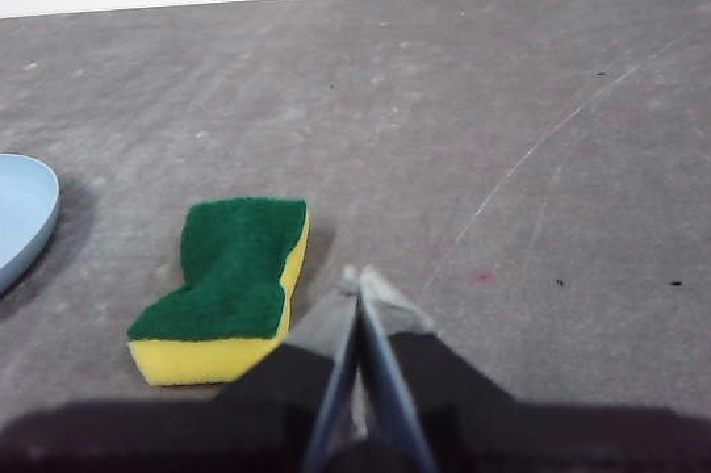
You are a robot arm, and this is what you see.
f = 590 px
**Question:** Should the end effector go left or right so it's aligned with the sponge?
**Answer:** Relative to my fingers, the sponge is on my left.

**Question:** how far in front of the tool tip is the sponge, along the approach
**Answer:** Projected onto the approach axis, the distance from the fingertips to the sponge comes to 97 mm.

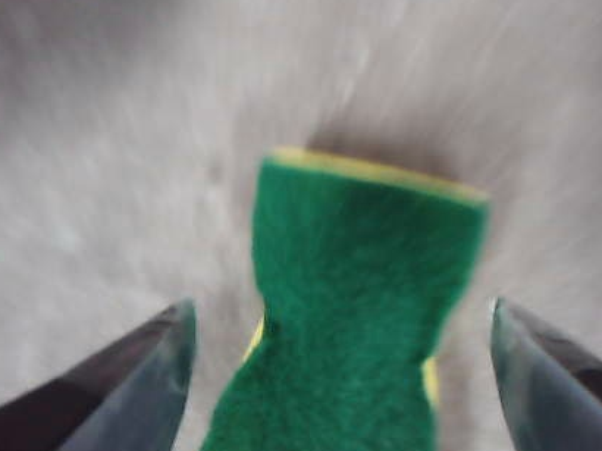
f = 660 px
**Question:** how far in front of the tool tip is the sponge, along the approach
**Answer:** Projected onto the approach axis, the distance from the fingertips to the sponge comes to 52 mm.

